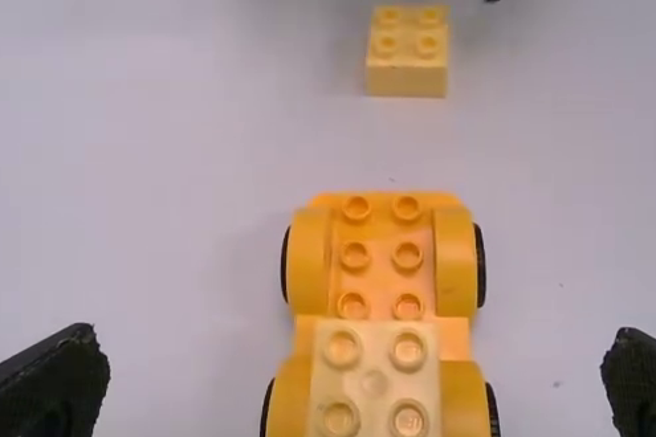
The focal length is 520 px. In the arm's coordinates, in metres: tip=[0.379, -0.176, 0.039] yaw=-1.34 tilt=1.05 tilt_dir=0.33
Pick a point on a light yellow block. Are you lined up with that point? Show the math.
Light yellow block: pixel (374, 387)
Going straight down, the gripper lands at: (378, 391)
Offset right in the picture ≈ -0.001 m
Offset up in the picture ≈ 0.000 m
Picture right, in the arm's axes = (cos(yaw), sin(yaw)) = (cos(-1.34), sin(-1.34)) = (0.229, -0.973)
Picture up, in the arm's axes = (-sin(yaw), cos(yaw)) = (0.973, 0.229)
Move = offset right · picture right + offset up · picture up = -0.001 · (0.229, -0.973) + 0.000 · (0.973, 0.229) = (0.000, 0.001) m
New position = tip + move = (0.379, -0.176) + (0.000, 0.001) = (0.379, -0.175) m
Distance to move = √(0.000² + 0.001²) = 0.001 m
Lined up (within 0.02 m)? 0.001 < 0.02, so yes
